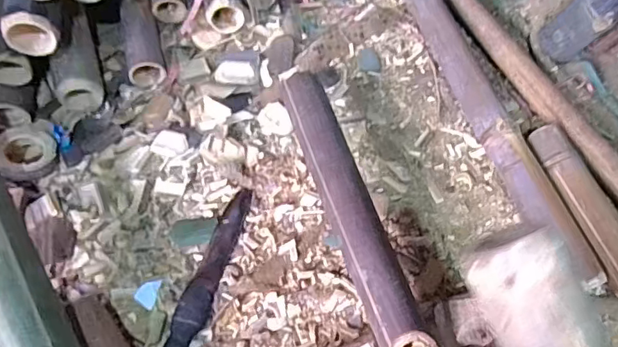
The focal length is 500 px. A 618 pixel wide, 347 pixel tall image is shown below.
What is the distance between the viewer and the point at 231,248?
2.297ft

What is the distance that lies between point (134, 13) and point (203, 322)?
1.804 feet

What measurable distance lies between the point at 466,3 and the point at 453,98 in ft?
0.59

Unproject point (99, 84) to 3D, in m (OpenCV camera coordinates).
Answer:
(-0.313, -0.133, 0.836)

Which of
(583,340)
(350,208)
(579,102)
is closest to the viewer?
(583,340)

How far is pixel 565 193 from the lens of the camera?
64.0cm

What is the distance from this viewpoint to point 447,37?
796 mm

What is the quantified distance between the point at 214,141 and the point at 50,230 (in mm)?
247

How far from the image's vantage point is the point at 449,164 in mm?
737

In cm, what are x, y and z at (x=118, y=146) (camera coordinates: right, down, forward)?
(-27.3, -3.6, 79.5)

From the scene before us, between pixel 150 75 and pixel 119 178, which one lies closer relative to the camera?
pixel 119 178

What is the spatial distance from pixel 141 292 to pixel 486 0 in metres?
0.77

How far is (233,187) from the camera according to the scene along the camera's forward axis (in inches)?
29.44

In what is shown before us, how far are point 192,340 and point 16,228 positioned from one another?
23.7 centimetres

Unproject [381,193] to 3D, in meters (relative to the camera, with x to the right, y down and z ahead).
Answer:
(0.107, 0.030, 0.726)

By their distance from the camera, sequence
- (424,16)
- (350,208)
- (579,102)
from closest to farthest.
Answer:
(350,208) → (579,102) → (424,16)

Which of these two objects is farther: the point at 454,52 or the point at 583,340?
the point at 454,52

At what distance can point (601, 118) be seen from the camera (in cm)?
73.3

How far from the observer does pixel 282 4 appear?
93.4cm

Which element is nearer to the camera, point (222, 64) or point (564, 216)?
point (564, 216)

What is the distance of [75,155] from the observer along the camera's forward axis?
0.81 meters

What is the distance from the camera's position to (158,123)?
812mm

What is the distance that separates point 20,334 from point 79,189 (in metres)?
0.27
